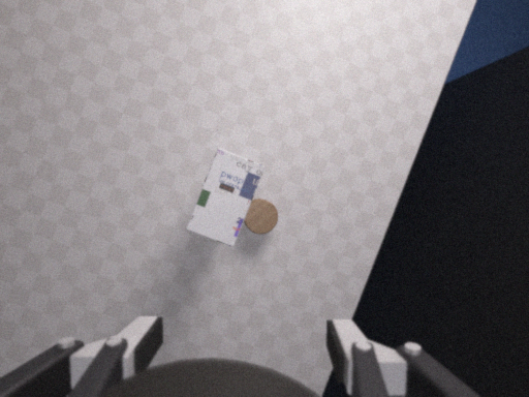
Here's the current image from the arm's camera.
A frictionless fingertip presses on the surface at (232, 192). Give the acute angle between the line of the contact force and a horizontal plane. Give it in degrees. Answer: 90
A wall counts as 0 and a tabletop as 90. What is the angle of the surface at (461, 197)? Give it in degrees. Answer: 0
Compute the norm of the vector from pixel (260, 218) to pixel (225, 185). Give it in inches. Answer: 5.9
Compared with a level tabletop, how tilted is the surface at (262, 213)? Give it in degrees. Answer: 0
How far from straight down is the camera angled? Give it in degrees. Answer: 8
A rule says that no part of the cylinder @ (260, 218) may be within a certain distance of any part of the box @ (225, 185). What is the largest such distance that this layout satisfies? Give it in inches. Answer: 0.4
